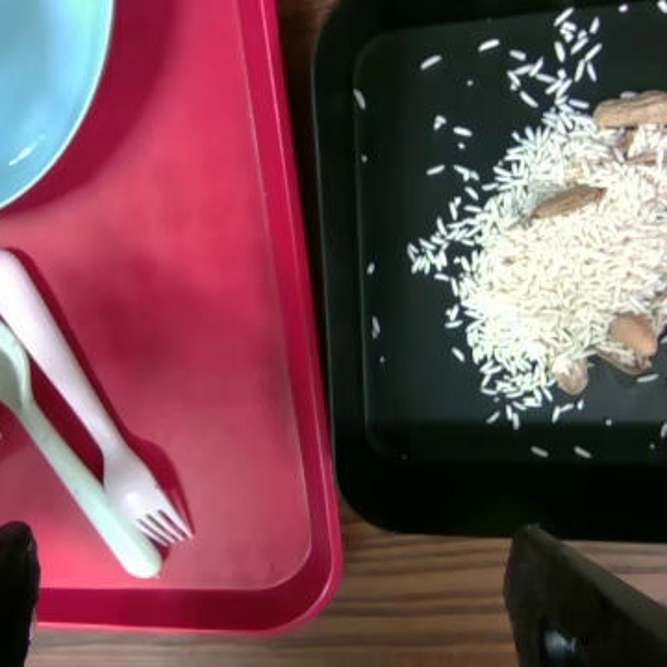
[INFO] gripper lateral delta to the black tray near (443, 473): right: 71 mm
[INFO] gripper lateral delta to the plain brown expanse near (414, 614): right: 66 mm
[INFO] fingers to the plain brown expanse near (414, 614) forward along the gripper's axis: 128 mm
[INFO] forward distance from the jaw tips along the gripper's pointing direction to the black tray near (443, 473): 132 mm
